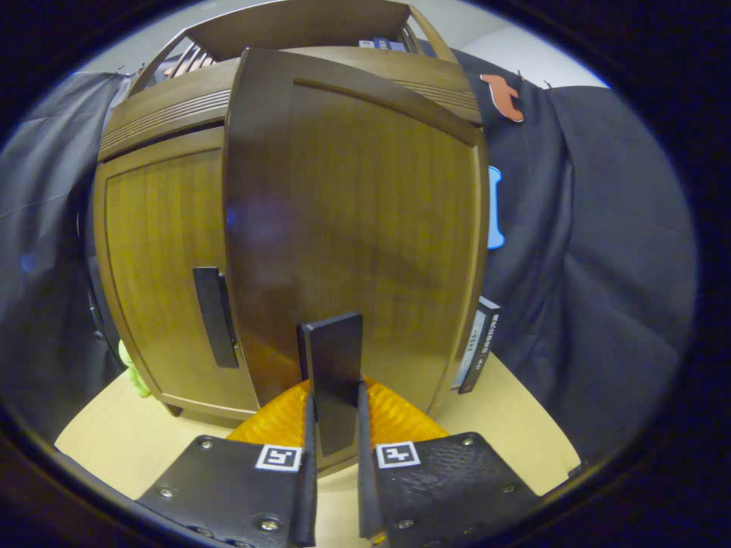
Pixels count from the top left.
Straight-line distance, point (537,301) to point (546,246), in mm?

196 millimeters.

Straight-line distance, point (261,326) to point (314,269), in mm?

44 millimeters.

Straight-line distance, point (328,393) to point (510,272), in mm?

731 millimeters.

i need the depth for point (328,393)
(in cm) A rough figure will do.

12 centimeters.

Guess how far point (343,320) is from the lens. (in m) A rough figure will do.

0.12 meters.

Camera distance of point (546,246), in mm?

619 millimeters.

